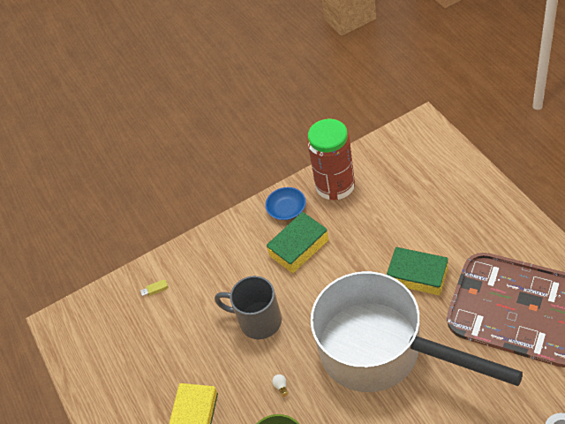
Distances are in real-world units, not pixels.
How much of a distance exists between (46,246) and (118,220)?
22.3 centimetres

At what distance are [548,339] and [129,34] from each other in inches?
82.22

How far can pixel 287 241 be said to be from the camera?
1.477m

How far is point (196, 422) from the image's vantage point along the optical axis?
1302 millimetres

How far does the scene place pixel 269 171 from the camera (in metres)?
2.483

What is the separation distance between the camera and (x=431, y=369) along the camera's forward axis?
1327 mm

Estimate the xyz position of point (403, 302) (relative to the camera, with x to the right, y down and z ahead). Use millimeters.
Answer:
(198, 148, 1356)

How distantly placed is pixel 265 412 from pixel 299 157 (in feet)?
4.182

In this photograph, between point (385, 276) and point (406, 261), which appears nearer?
point (385, 276)

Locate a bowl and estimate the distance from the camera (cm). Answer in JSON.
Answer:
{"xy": [285, 203], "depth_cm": 156.9}

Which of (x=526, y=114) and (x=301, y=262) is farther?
(x=526, y=114)

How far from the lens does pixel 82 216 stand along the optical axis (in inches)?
97.77

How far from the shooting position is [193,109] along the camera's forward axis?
2689mm

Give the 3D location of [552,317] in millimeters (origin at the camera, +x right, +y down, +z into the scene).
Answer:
(440, 172, 1348)

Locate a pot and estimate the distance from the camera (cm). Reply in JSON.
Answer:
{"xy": [380, 332], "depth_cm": 137.6}

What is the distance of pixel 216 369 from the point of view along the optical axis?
138.3cm

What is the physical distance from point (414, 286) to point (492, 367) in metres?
0.253

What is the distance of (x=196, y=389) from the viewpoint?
133.6cm

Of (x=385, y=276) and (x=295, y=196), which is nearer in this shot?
(x=385, y=276)
